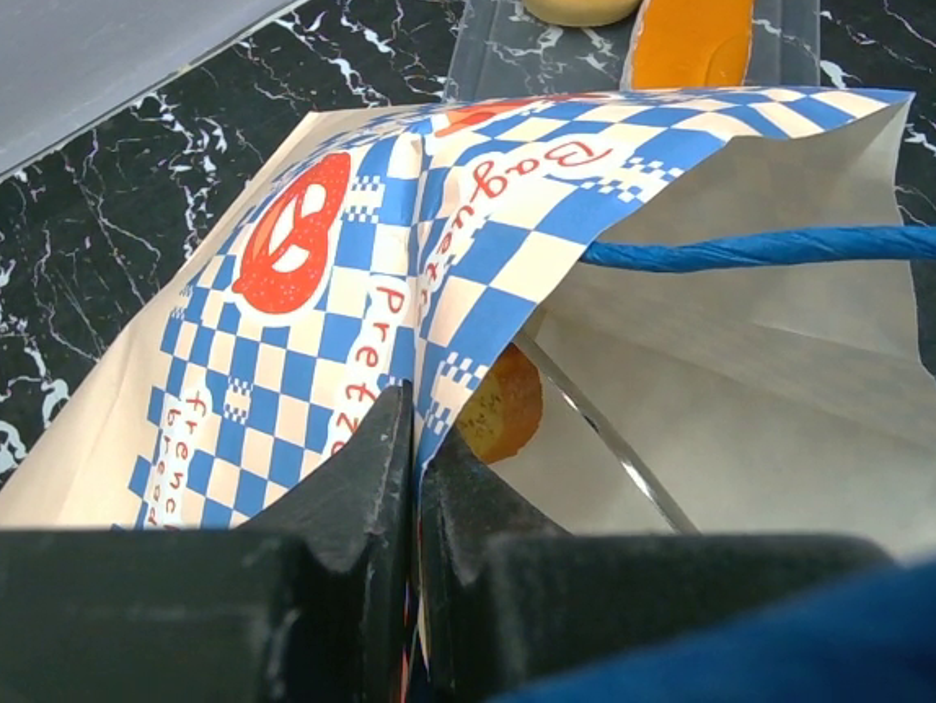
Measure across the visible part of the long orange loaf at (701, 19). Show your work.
Real span ≈ 6.8 cm
Edge pixels: (643, 6), (750, 31)
Span in pixels = sqrt((750 - 643)^2 + (31 - 6)^2) = 110 px
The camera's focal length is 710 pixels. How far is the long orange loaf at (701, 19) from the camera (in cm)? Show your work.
Distance = focal length * real span / span in pixels = 710 * 6.8 / 110 = 43.9 cm
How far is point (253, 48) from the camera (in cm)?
54.0
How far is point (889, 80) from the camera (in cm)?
47.6
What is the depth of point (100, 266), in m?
0.480
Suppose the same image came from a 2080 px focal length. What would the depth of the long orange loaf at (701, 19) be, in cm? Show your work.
Distance = focal length * real span / span in pixels = 2080 * 6.8 / 110 = 128.6 cm
